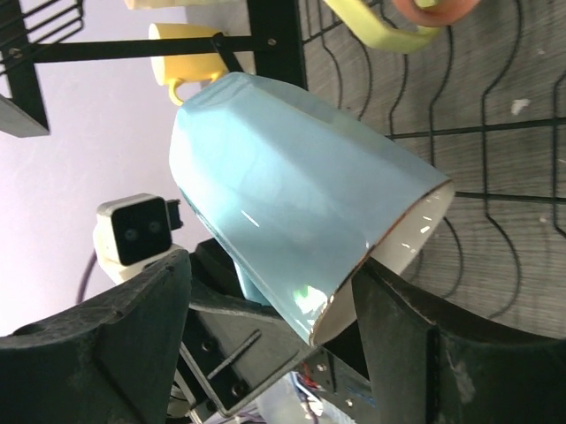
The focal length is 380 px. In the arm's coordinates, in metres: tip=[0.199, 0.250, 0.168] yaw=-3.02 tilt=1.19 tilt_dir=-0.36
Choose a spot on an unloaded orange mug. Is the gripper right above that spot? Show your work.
Unloaded orange mug: pixel (430, 19)
Where the gripper would land: (530, 200)
Gap right in the image: about -0.018 m
Gap up in the image: about 0.088 m
Image right, in the arm's axes = (cos(yaw), sin(yaw)) = (cos(-3.02), sin(-3.02)) = (-0.993, -0.121)
Image up, in the arm's axes = (-sin(yaw), cos(yaw)) = (0.121, -0.993)
Move = gap right * image right + gap up * image up = -0.018 * (-0.993, -0.121) + 0.088 * (0.121, -0.993) = (0.029, -0.085) m
Target = tip + move = (0.199, 0.250) + (0.029, -0.085) = (0.228, 0.165) m
Distance to move = sqrt(0.029^2 + (-0.085)^2) = 0.090 m
Lined up (within 0.02 m)? 0.090 >= 0.02, so no
